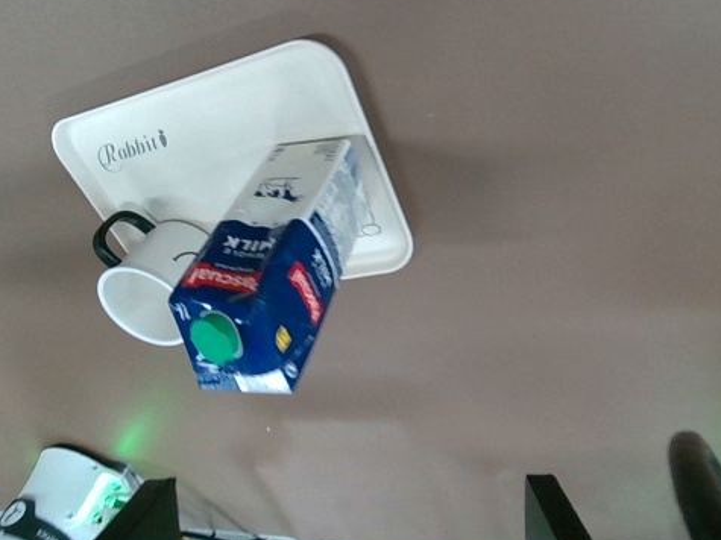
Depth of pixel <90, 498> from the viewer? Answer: Roughly 935 mm.
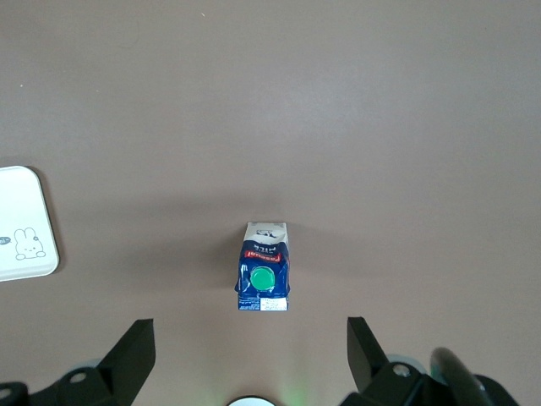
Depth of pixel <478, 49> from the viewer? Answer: Roughly 597 mm.
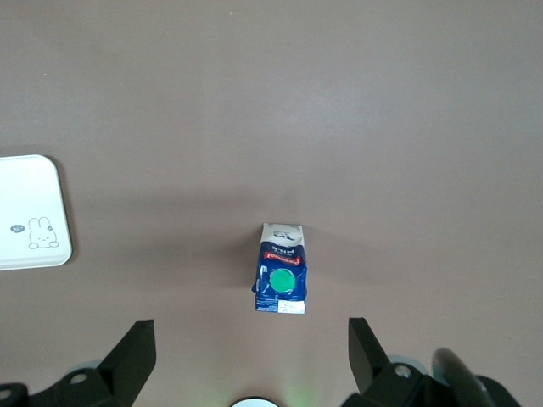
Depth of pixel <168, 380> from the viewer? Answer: Roughly 710 mm.
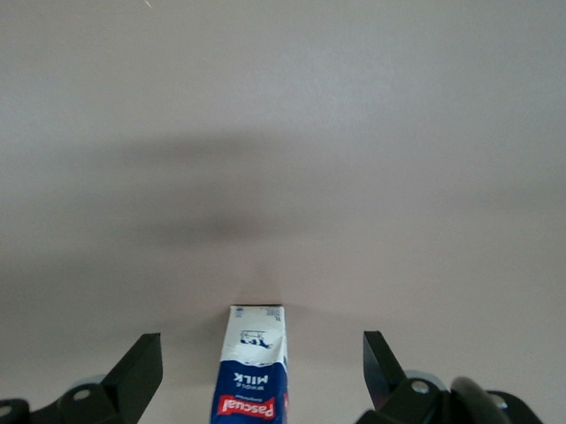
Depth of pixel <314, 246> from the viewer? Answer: Roughly 469 mm.
